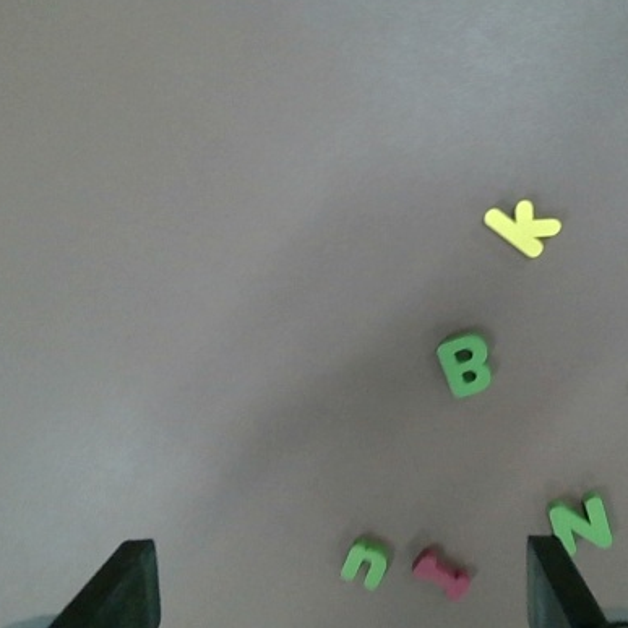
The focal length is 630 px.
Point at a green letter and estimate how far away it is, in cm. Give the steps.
Position in the image: (463, 352)
Opposite edges: (458, 337), (473, 395)
Apparent span = √((473 − 458)² + (395 − 337)²) = 60 px
Actual span ≈ 3.3 cm
Distance from the camera = focal length × actual span ÷ apparent span = 630 × 3.3 ÷ 60 = 34.6 cm
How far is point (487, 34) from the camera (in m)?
0.294
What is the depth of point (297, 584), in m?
0.376
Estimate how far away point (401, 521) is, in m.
0.360
